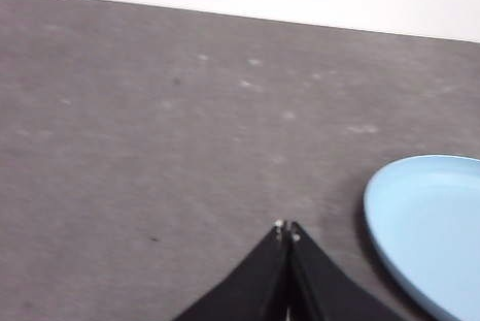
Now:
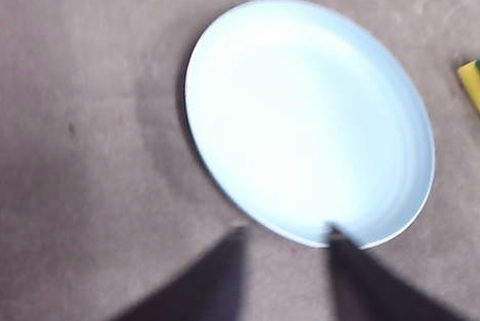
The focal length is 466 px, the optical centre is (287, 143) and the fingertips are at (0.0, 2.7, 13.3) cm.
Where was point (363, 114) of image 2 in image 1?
out of view
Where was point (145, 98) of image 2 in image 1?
[329, 229]
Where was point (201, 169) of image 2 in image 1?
[388, 286]
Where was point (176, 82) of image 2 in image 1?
[354, 218]
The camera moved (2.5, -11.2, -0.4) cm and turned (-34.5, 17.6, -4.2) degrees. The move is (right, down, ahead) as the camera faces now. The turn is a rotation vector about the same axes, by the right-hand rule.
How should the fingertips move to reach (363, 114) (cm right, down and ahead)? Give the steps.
In image 1: out of view, so can't triangulate
Depth ≈ 38.5 cm
Right of the camera = (x - centre x) × depth / focal length = (363 - 287) × 38.5 / 466 = 6.3 cm
Down from the camera = (y - centre y) × depth / focal length = (114 - 143) × 38.5 / 466 = -2.4 cm
From the fingertips = (right, down, depth) - fingertips = (6.3, -2.4, 38.5) - (0.0, 2.7, 13.3) = (6.3, -5.1, 25.2) cm
Between the fingers? no
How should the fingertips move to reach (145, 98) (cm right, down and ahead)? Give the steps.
In image 1: (329, 229)
Lens distortion: small
With the camera's turn undone = (329, 229) rotated by (34.5, -17.6, 4.2) degrees = (181, -71)
Shift in y = -71 - 98 = -169 px
Pixels from centre = -71 - 143 = -214 px
Depth = (focal length × move down - pixels from centre × move ahead) / shift = (466 × (-11.2) - (-214) × (-0.4)) / (-169) = (-5219.2 - 85.6) / (-169) = -5304.8 / (-169) = 31.4 cm
Right of the camera = (x - centre x) × depth / focal length = (145 - 287) × 31.4 / 466 = -9.6 cm
Down from the camera = (y - centre y) × depth / focal length = (98 - 143) × 31.4 / 466 = -3.0 cm
From the fingertips = (right, down, depth) - fingertips = (-9.6, -3.0, 31.4) - (0.0, 2.7, 13.3) = (-9.6, -5.7, 18.1) cm
Between the fingers? no
